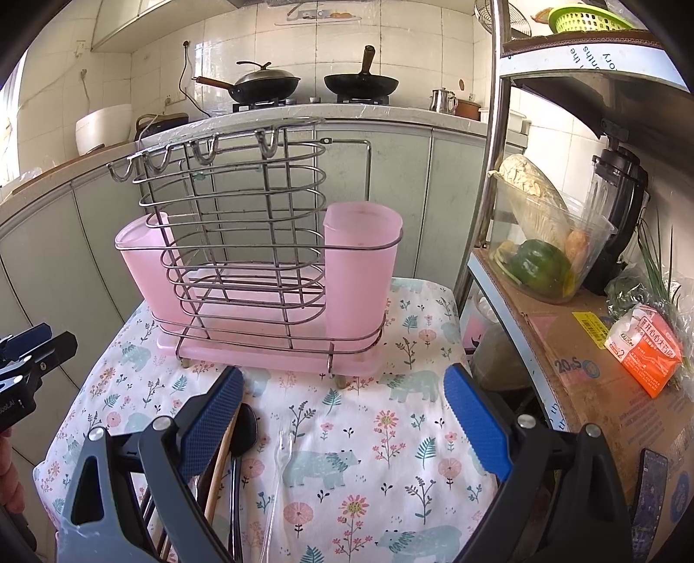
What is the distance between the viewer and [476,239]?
47.3cm

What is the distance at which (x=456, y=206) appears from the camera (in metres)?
0.88

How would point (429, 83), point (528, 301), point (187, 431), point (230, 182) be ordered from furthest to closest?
point (429, 83) → point (230, 182) → point (528, 301) → point (187, 431)

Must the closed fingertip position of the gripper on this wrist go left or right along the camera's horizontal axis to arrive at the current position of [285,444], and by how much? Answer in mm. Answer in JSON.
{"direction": "left", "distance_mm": 54}

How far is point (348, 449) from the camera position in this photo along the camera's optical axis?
0.20m

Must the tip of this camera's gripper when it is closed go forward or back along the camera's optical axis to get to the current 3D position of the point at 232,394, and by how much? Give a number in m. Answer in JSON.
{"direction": "back", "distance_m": 0.035}

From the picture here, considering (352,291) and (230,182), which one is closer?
(352,291)

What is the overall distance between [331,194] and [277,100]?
0.55 metres

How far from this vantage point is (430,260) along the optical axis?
1.02 metres

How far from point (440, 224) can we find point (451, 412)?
83.4 centimetres

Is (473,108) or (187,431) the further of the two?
(473,108)

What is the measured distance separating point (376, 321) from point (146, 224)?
0.23 m

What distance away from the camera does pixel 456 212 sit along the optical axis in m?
0.90

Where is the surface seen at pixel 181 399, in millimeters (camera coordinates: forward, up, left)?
(228, -110, 172)

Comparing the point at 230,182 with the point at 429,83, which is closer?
the point at 230,182

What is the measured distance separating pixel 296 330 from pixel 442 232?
843mm

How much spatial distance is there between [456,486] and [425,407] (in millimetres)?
88

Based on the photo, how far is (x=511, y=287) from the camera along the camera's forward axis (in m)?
0.36

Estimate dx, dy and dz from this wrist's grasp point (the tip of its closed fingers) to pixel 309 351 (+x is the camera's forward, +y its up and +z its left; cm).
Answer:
(11.9, -1.7, 3.5)

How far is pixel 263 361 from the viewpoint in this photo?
24.7cm

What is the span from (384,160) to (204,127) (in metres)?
0.64

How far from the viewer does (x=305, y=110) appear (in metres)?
0.69

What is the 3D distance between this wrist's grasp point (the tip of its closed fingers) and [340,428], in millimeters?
126

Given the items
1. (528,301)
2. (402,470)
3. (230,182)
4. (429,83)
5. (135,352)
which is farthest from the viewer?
(429,83)

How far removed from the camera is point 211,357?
24.8 cm

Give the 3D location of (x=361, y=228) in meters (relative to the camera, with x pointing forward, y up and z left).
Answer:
(0.176, 0.044, -0.011)

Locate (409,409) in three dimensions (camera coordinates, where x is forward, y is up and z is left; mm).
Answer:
(236, -110, -62)
